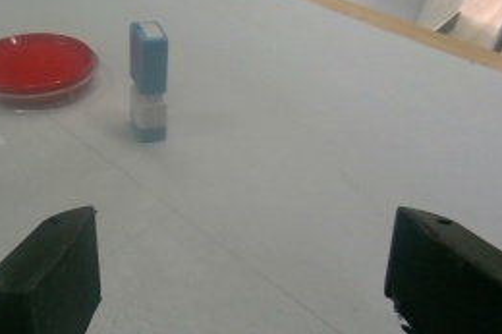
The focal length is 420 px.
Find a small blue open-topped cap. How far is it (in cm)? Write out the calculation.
Pixel: (147, 37)
Opposite edges: (148, 22), (148, 93)
Size in pixels = 93 - 22 = 71 px
True size: about 3.4 cm
Depth = focal length * true size / size in pixels = 420 * 3.4 / 71 = 20.1 cm
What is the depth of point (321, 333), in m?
0.163
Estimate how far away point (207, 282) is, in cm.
17.6
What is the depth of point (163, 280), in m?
0.175
